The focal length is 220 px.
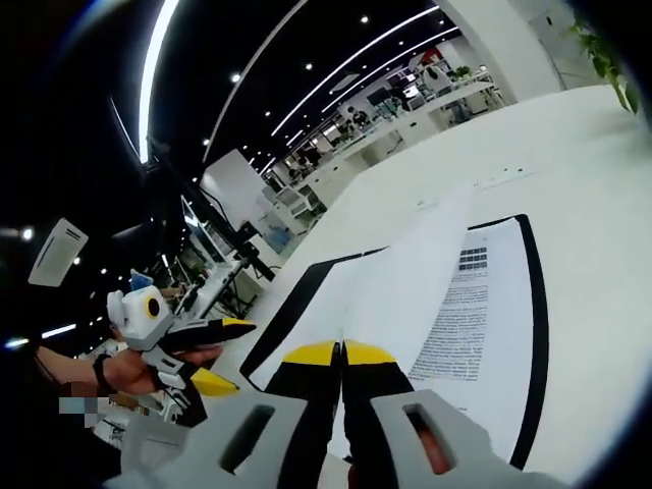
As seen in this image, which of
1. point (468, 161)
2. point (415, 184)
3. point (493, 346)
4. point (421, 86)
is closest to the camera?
point (493, 346)

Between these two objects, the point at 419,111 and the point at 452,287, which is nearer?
the point at 452,287

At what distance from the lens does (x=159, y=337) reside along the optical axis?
0.620 ft

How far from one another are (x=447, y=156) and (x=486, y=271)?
469 millimetres

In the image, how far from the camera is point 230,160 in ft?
13.84

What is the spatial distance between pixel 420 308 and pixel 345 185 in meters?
2.55

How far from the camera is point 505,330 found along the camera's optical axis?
13.2cm

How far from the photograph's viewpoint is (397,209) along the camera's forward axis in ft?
1.57

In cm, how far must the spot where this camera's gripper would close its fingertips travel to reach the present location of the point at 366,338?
12.5

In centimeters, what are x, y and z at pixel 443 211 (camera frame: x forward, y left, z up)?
(34.3, -19.4, 6.7)

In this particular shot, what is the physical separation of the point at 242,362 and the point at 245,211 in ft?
13.76

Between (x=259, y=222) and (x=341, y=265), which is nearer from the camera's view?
(x=341, y=265)

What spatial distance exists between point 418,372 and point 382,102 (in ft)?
19.38

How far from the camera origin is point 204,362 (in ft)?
0.78

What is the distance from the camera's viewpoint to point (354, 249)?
0.47 metres

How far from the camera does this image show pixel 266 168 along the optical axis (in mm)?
5324

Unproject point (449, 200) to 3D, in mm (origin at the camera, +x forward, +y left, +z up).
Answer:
(355, -216, 92)

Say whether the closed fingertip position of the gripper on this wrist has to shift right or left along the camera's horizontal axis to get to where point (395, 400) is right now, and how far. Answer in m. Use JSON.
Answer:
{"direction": "right", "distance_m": 0.017}

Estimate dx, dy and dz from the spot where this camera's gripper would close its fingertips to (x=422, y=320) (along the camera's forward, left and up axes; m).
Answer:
(0.081, -0.089, -0.014)

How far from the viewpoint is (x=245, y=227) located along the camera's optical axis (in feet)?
13.83

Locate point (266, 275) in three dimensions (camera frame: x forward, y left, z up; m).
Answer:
(0.746, 0.244, -0.096)

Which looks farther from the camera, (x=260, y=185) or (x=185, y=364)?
(x=260, y=185)

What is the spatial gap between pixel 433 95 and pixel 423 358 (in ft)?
15.72

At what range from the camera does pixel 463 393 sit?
0.12m

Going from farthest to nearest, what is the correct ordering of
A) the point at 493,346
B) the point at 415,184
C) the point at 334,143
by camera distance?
1. the point at 334,143
2. the point at 415,184
3. the point at 493,346

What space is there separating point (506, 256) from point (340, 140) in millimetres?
5684

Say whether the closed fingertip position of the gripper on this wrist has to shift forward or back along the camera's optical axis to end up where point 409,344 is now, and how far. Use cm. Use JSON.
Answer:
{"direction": "forward", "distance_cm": 6.9}
